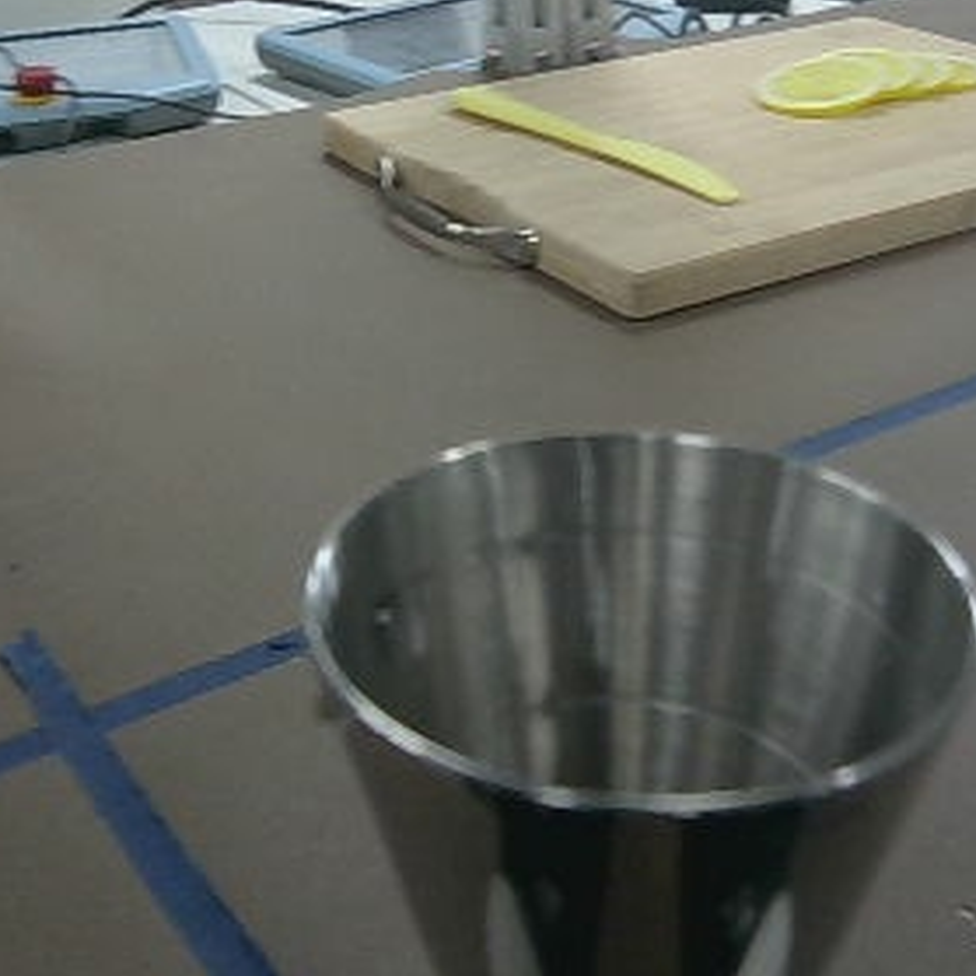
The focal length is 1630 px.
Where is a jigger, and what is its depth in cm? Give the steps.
Position in the image: (606, 890)
Edge pixels: (355, 762), (928, 762)
Size in pixels = 928 - 355 = 573 px
True size ~ 6.2 cm
Distance from the camera = focal length * true size / size in pixels = 1630 * 6.2 / 573 = 17.6 cm
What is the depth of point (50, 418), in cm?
49.0
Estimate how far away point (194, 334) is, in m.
0.55
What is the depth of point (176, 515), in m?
0.44
